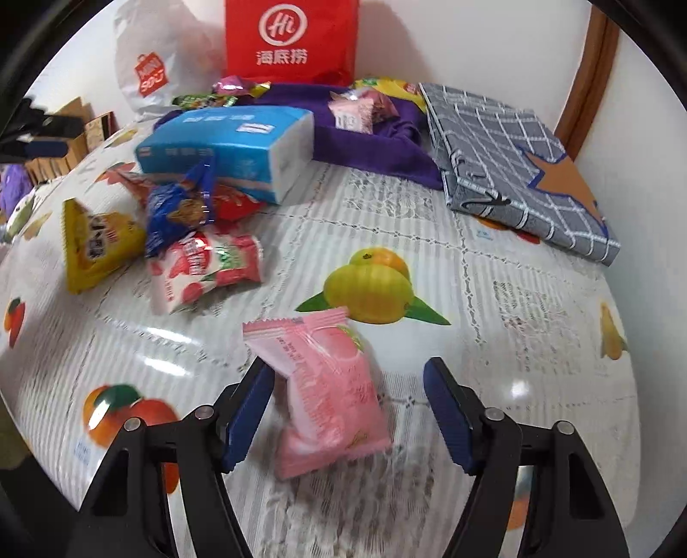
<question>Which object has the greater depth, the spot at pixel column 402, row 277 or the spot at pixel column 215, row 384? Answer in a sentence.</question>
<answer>Of the spot at pixel column 402, row 277 and the spot at pixel column 215, row 384, the one farther from the camera is the spot at pixel column 402, row 277.</answer>
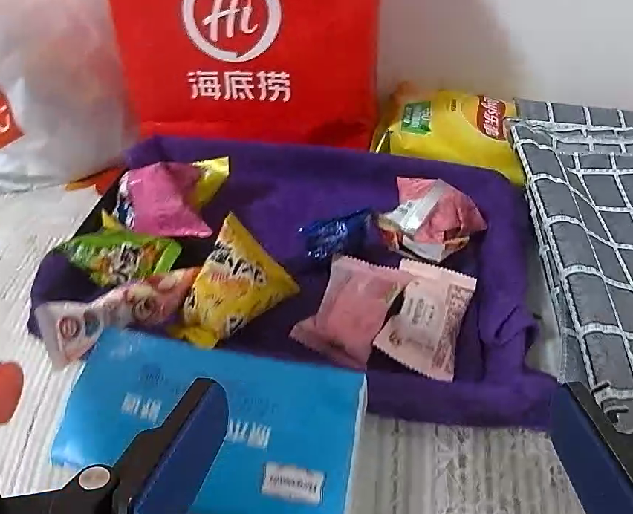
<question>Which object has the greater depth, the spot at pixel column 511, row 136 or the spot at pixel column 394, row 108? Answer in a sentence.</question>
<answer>Of the spot at pixel column 511, row 136 and the spot at pixel column 394, row 108, the one farther from the camera is the spot at pixel column 394, row 108.</answer>
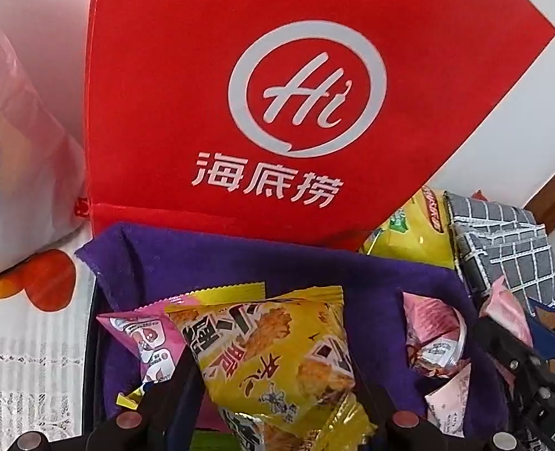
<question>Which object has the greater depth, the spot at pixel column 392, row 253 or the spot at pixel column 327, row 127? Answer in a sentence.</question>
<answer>Of the spot at pixel column 392, row 253 and the spot at pixel column 327, row 127, the one farther from the camera is the spot at pixel column 392, row 253.</answer>
